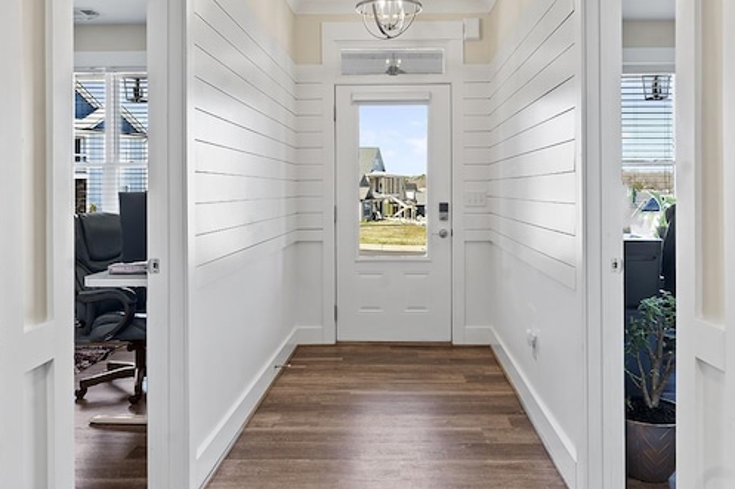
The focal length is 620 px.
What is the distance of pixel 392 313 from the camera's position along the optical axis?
467 centimetres

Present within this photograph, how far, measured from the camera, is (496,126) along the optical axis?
414 centimetres

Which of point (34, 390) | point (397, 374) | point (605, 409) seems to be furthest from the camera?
point (397, 374)

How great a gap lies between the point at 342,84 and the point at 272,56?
91 cm

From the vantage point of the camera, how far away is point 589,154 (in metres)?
2.17

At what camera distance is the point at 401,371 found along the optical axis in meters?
3.95

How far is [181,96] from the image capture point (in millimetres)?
2213

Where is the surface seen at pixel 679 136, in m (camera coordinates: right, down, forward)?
(0.74, -0.26, 1.42)

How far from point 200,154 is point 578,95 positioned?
4.71ft

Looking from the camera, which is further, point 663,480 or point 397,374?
point 397,374

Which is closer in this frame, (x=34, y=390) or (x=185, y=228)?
(x=34, y=390)

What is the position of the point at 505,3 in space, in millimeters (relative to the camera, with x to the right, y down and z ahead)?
(862, -1511, 3770)

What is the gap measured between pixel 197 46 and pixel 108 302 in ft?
5.49

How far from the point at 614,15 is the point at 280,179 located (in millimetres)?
2372

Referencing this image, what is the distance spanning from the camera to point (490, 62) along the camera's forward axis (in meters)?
4.39

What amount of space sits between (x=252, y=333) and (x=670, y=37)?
3.98 meters

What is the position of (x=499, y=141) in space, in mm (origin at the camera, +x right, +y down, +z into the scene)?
(869, -683, 4007)

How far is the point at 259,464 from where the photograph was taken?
2.66m

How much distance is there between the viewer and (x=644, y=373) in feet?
8.42

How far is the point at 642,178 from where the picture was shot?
17.2 ft

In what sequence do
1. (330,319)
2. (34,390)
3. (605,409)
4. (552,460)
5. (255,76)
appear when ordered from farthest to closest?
(330,319) > (255,76) > (552,460) > (605,409) > (34,390)

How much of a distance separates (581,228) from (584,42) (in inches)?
26.2

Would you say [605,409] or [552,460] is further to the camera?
[552,460]
